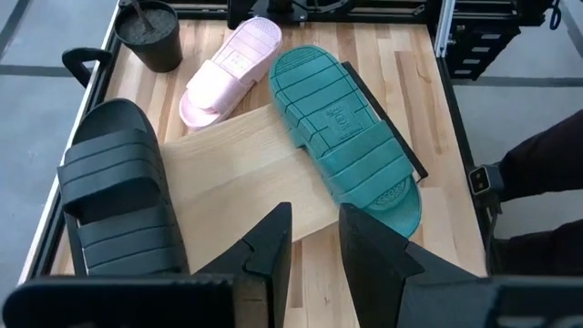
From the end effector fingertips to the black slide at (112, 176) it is 267 millimeters.
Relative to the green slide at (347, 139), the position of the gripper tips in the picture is lower.
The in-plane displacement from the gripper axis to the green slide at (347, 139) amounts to 53 millimeters to the right and 35 millimeters down.
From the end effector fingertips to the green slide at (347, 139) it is 253 millimeters.
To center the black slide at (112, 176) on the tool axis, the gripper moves 193 millimeters to the left and 55 millimeters down.
